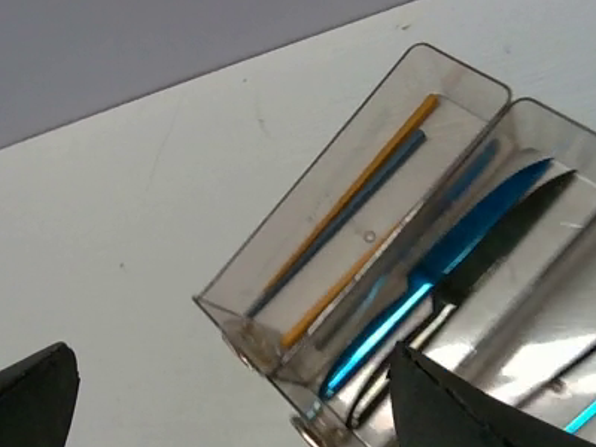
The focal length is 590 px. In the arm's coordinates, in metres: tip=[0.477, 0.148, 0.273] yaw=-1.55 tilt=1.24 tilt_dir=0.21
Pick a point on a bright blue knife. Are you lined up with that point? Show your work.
Bright blue knife: at (450, 249)
Spot straight below the gripper: (442, 430)
Offset right in the picture ≈ 0.016 m
Offset up in the picture ≈ 0.118 m
Picture right, in the arm's axes = (cos(yaw), sin(yaw)) = (cos(-1.55), sin(-1.55)) = (0.021, -1.000)
Picture up, in the arm's axes = (-sin(yaw), cos(yaw)) = (1.000, 0.021)
Move = offset right × picture right + offset up × picture up = 0.016 × (0.021, -1.000) + 0.118 × (1.000, 0.021) = (0.118, -0.014) m
Target = tip + move = (0.477, 0.148) + (0.118, -0.014) = (0.595, 0.134) m
Distance to move = √(0.118² + (-0.014)²) = 0.119 m
Lined up (within 0.02 m)? 0.119 ≥ 0.02, so no
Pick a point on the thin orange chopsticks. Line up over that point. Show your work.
Thin orange chopsticks: at (368, 175)
Spot straight below the gripper: (442, 430)
Offset right in the picture ≈ -0.035 m
Offset up in the picture ≈ 0.186 m
Picture right, in the arm's axes = (cos(yaw), sin(yaw)) = (cos(-1.55), sin(-1.55)) = (0.021, -1.000)
Picture up, in the arm's axes = (-sin(yaw), cos(yaw)) = (1.000, 0.021)
Move = offset right × picture right + offset up × picture up = -0.035 × (0.021, -1.000) + 0.186 × (1.000, 0.021) = (0.185, 0.039) m
Target = tip + move = (0.477, 0.148) + (0.185, 0.039) = (0.662, 0.187) m
Distance to move = √(0.185² + 0.039²) = 0.189 m
Lined up before the move (within 0.02 m)? 0.189 ≥ 0.02, so no
